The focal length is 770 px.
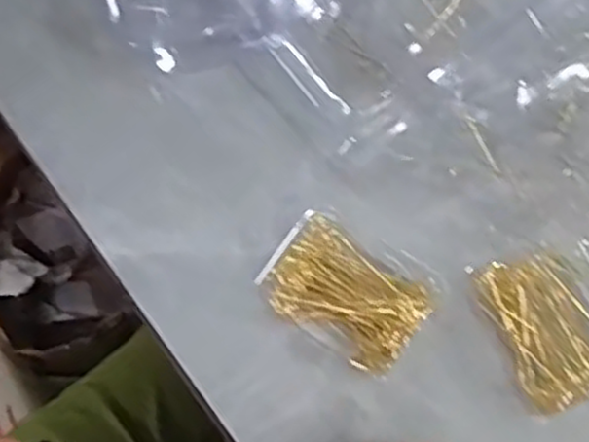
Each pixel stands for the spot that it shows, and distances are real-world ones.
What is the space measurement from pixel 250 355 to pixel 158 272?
64mm

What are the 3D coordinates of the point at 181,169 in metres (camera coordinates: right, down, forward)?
(-0.061, -0.027, 0.415)

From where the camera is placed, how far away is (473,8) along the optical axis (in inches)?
16.77

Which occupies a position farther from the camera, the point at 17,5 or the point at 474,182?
the point at 17,5

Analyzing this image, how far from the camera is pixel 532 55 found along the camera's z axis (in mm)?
417

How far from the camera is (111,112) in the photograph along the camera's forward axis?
43.2 cm

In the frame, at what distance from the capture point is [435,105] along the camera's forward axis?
0.41 meters

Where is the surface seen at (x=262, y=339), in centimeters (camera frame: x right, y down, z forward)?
(-1.6, 5.8, 37.6)

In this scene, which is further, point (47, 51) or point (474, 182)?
point (47, 51)

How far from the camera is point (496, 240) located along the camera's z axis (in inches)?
15.17

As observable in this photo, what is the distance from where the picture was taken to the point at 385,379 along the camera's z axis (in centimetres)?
36.2

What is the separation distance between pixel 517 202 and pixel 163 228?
0.604ft

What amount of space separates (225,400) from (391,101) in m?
0.18

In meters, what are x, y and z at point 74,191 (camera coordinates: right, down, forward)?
(-0.116, -0.016, 0.408)

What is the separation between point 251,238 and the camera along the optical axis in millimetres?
393

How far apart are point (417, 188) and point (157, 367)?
25.6 cm

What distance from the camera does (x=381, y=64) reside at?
0.43 metres

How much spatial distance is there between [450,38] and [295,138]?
10.3cm

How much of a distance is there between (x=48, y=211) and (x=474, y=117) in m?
0.49

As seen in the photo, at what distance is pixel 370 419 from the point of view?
356 mm

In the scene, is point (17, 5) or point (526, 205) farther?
point (17, 5)
